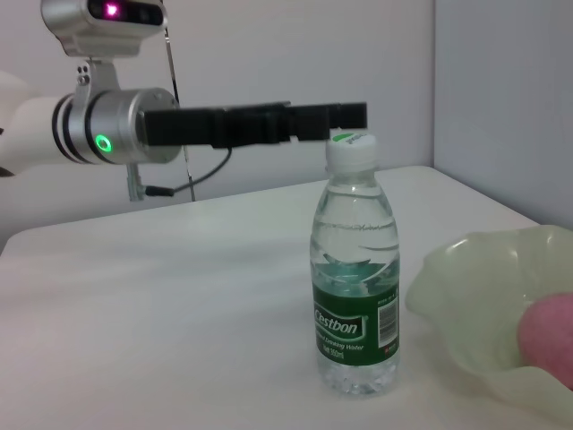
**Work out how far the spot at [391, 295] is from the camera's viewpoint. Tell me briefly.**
The spot at [391, 295] lies at roughly 0.352 meters from the camera.

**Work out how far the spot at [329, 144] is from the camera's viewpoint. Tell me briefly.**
The spot at [329, 144] lies at roughly 0.327 meters from the camera.

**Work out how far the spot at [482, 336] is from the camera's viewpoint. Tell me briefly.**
The spot at [482, 336] lies at roughly 0.421 meters from the camera.

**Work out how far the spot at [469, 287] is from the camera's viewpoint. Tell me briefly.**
The spot at [469, 287] lies at roughly 0.450 meters from the camera.

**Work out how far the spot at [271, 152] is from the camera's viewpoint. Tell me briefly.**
The spot at [271, 152] lies at roughly 0.789 meters from the camera.

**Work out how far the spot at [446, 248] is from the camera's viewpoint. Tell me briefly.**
The spot at [446, 248] lies at roughly 0.455 meters from the camera.

